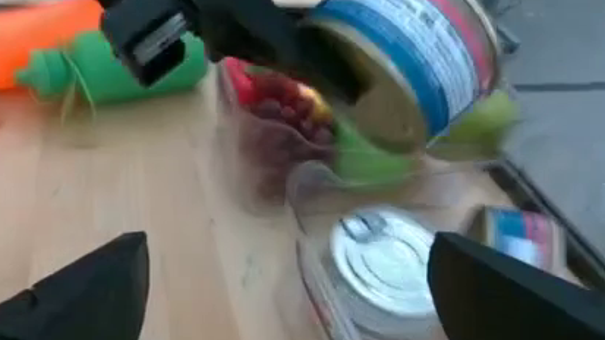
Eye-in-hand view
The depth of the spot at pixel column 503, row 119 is 40.9cm.
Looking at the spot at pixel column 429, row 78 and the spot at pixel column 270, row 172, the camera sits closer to the spot at pixel column 429, row 78.
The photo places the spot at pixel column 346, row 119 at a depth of 24.2cm.
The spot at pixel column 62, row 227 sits 35.5cm from the camera.
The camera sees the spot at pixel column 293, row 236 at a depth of 40.2cm.
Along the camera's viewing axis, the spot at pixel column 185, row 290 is 34.0cm out.
